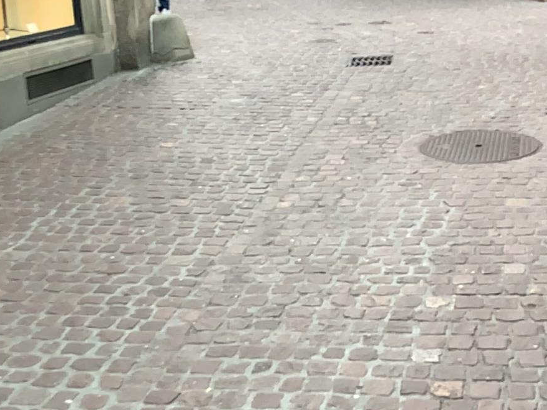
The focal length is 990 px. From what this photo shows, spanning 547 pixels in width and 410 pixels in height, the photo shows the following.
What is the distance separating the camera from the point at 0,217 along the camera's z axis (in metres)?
5.00

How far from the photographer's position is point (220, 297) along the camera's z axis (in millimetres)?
3874

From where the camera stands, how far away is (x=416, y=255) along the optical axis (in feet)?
13.4

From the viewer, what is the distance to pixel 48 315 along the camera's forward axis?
382 centimetres

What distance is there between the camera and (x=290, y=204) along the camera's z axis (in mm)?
4887

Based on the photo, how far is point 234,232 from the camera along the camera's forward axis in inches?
180
